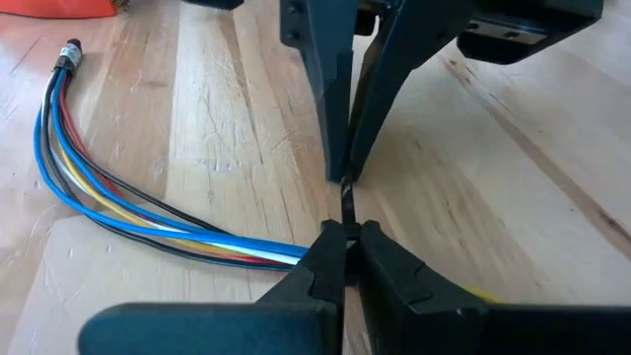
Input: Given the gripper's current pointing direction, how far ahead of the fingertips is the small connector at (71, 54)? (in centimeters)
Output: Something like 12.8 cm.
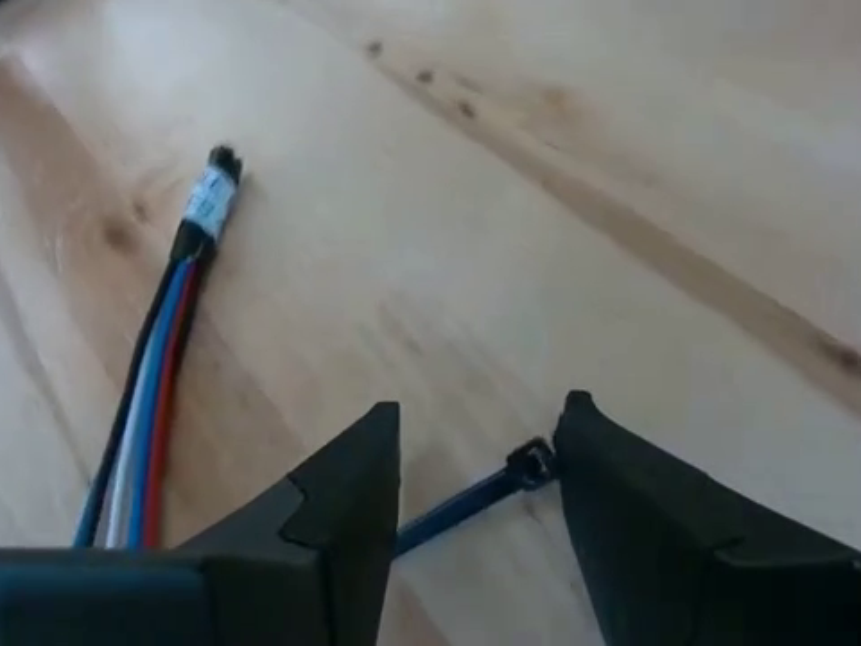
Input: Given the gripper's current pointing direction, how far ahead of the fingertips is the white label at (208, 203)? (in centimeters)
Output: Something like 4.9 cm.
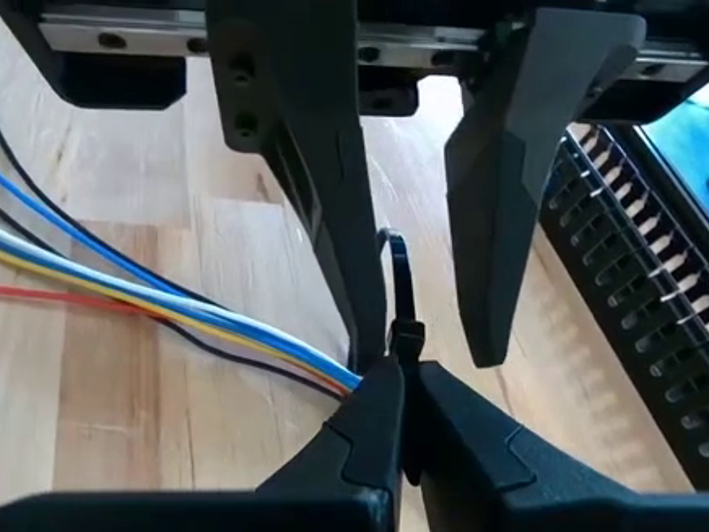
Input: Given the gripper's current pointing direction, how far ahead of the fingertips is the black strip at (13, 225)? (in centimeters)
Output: Something like 8.8 cm.
